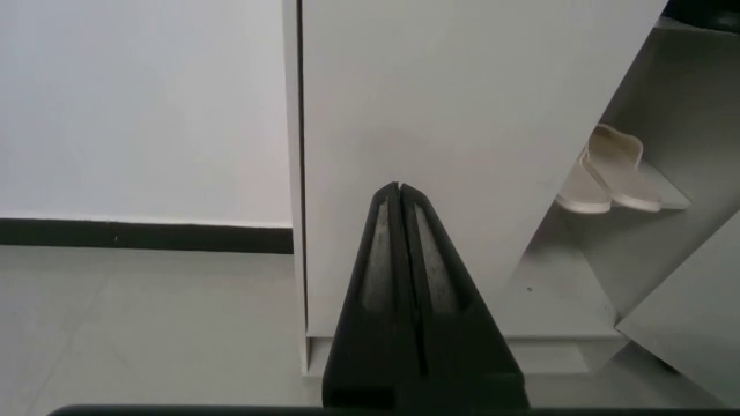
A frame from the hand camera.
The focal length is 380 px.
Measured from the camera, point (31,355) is 62.3 centimetres away.
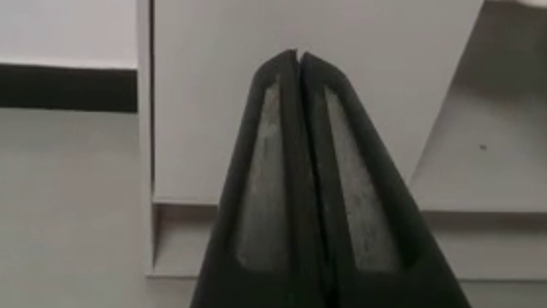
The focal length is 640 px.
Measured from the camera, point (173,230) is 77.6 centimetres away.
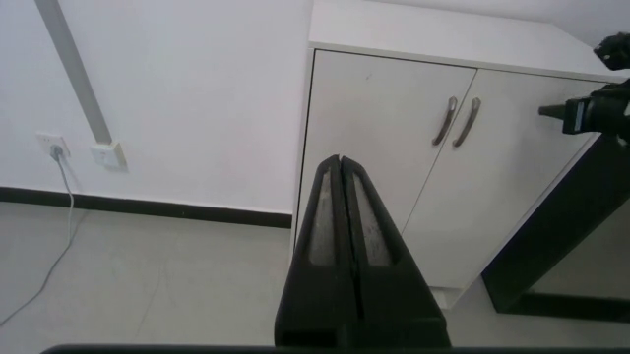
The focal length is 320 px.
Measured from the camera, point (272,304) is 100.6 centimetres away.
